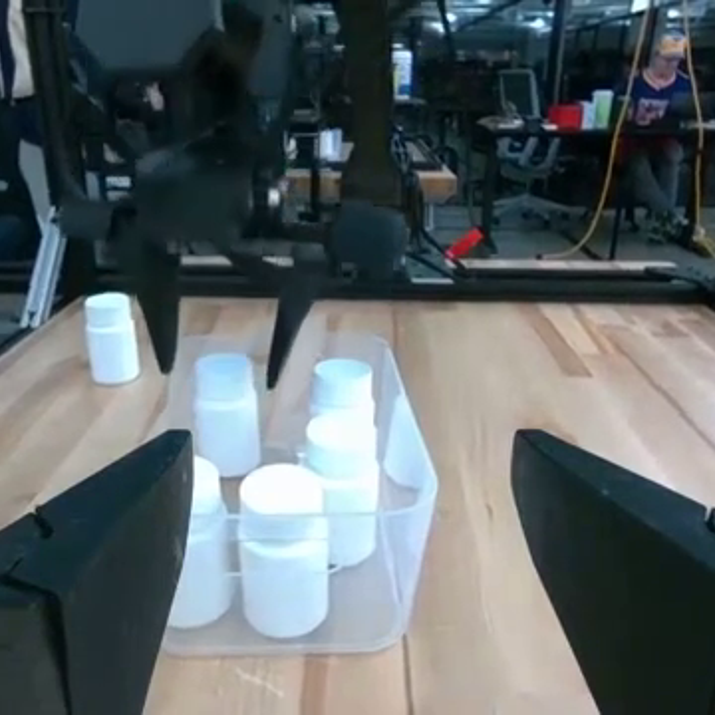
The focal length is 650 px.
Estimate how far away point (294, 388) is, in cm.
52.8
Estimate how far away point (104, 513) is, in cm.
7.4
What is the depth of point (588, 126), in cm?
324.8
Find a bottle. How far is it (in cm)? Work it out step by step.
Pixel: (108, 308)
Edges: (107, 292), (116, 383)
Apparent size = sqrt((116 - 107)**2 + (383 - 292)**2) = 91 px
Physical size ~ 7.6 cm
Distance from the camera = focal length * physical size / apparent size = 650 * 7.6 / 91 = 54.3 cm
